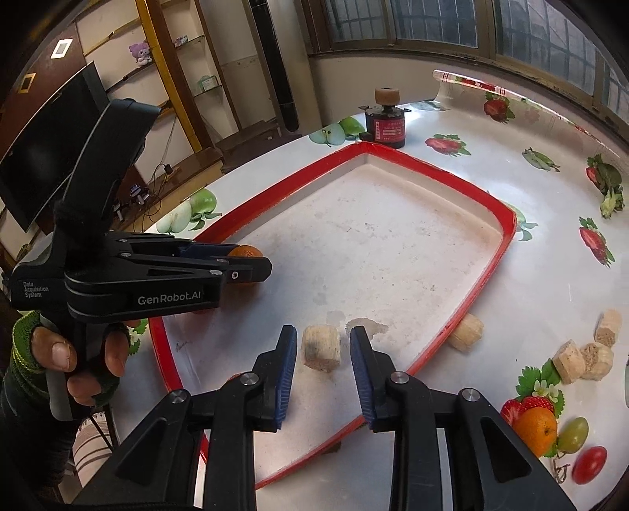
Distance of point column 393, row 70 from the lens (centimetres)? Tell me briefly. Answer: 106.5cm.
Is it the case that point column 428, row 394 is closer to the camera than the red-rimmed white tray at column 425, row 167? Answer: yes
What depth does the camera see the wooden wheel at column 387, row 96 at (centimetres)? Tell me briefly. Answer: The depth is 24.8cm.
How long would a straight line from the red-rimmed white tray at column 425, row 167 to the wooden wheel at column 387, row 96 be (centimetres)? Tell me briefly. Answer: ~12.4cm
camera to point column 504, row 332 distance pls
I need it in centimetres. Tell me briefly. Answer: 13.6cm, roughly.
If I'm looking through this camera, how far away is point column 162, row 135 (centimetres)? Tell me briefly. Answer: It's about 139.1cm away.
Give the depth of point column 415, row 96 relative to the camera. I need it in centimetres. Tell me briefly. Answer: 110.3cm.
